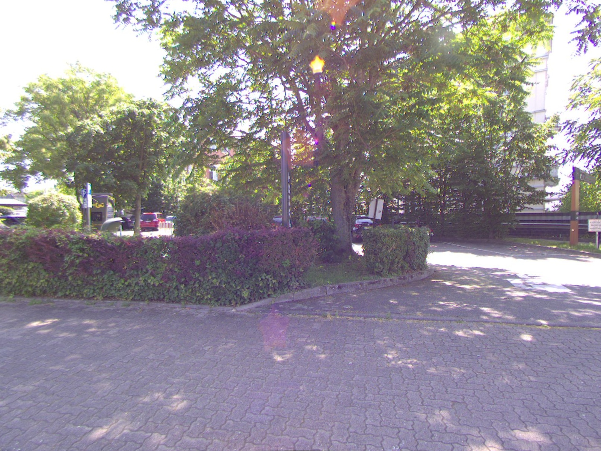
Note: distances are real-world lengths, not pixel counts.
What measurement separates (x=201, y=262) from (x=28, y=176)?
21.5 m

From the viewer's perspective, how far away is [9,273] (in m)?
6.15

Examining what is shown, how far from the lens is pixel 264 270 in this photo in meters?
5.85

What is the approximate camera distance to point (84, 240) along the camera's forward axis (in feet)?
19.3

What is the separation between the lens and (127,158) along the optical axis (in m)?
19.7

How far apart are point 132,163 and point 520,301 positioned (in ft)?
71.4

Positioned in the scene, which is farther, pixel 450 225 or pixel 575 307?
pixel 450 225

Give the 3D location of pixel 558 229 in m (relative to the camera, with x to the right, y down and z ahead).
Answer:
(14.89, 0.20, 21.28)

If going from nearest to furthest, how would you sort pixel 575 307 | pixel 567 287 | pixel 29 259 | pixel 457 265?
pixel 575 307 < pixel 29 259 < pixel 567 287 < pixel 457 265

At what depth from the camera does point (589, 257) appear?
1206 centimetres

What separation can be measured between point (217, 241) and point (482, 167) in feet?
55.9

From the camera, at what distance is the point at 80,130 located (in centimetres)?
1862

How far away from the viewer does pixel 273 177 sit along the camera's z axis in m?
10.2

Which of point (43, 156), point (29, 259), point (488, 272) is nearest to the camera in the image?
point (29, 259)

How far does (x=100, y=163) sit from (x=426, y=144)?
17.9 m

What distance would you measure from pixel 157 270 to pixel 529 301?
584 cm

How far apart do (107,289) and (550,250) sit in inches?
598

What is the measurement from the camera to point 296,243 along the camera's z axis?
6.21 meters

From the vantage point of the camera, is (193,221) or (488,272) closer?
(193,221)

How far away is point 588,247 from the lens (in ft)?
44.5

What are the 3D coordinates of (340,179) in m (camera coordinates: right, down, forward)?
(1.05, -1.17, 9.75)

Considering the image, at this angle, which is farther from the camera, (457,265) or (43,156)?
(43,156)

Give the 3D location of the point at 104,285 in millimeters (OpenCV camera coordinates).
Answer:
(-3158, 926, 5962)
